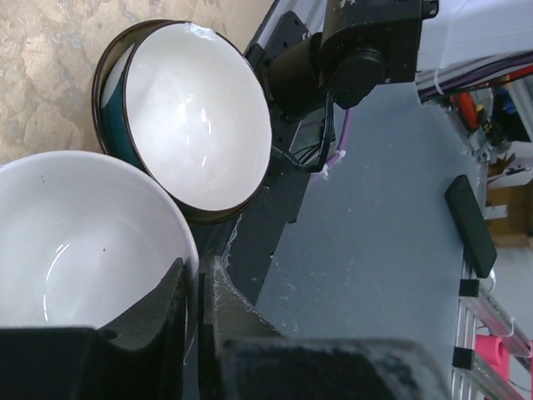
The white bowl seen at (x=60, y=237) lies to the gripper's left.
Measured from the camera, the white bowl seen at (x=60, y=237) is sixteen centimetres away.
